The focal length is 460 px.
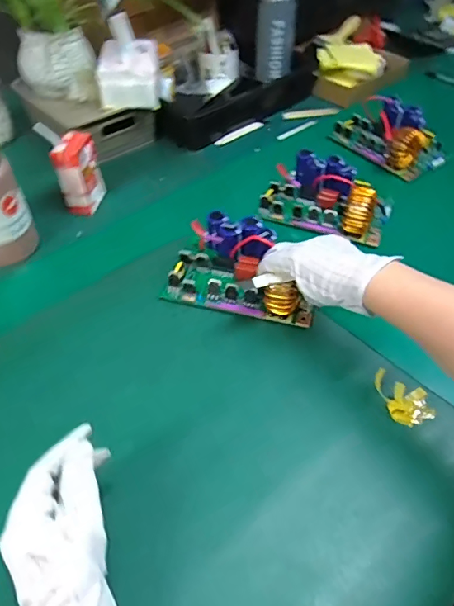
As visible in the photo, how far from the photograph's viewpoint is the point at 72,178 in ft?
2.23

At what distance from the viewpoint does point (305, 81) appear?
92.0 centimetres

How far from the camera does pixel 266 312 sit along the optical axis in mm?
571

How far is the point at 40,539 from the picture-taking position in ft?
1.01

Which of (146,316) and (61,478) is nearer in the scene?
(61,478)

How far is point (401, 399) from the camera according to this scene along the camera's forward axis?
486 mm

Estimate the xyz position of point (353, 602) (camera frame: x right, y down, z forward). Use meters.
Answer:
(0.102, 0.241, 0.369)

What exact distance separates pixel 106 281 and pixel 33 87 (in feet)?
1.47

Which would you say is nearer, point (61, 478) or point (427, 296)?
point (61, 478)

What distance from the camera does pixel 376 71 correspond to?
3.130 feet

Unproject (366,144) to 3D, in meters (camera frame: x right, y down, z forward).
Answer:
(0.251, -0.284, 0.823)

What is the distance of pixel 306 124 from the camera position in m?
0.88

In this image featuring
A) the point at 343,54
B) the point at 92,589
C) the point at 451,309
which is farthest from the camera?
the point at 343,54

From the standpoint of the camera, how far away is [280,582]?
38.7cm

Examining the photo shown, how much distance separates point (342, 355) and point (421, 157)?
46.5cm

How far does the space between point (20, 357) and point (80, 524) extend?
28.2 centimetres

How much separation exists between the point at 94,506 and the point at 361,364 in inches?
12.86

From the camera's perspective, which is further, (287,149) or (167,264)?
(287,149)

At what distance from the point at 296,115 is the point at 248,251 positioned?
0.41 m

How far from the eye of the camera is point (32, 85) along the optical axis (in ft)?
2.65

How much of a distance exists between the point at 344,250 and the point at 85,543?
355 mm

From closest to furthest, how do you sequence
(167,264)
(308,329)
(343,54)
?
1. (308,329)
2. (167,264)
3. (343,54)

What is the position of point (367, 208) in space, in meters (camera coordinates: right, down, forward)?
(0.195, -0.131, 0.635)
